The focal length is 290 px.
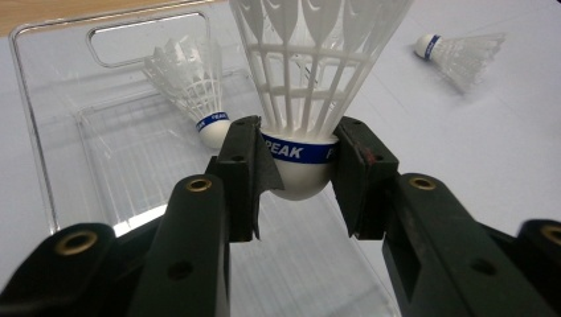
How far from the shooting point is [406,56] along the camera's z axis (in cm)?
33.1

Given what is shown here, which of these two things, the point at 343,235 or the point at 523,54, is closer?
the point at 343,235

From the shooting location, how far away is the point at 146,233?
68 millimetres

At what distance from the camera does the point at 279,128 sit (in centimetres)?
9.9

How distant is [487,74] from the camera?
335mm

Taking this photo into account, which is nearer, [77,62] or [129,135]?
[129,135]

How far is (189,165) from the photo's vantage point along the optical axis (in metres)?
0.223

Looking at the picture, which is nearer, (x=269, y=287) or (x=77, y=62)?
(x=269, y=287)

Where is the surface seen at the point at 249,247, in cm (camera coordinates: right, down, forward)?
(-2.3, 6.1, 19.9)

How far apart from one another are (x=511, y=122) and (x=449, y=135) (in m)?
0.084

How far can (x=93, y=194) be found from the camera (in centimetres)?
20.1

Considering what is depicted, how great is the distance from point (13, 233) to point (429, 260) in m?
0.239

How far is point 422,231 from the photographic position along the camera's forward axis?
0.061 meters

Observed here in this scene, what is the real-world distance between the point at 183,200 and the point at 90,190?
0.174 metres

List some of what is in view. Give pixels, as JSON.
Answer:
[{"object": "white shuttlecock", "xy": [318, 73]}, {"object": "clear plastic tray", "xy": [60, 132]}]

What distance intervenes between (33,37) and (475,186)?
0.428m

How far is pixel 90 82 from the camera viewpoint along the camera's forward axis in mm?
248

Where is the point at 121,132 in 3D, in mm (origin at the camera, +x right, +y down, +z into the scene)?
(-129, -22, 229)
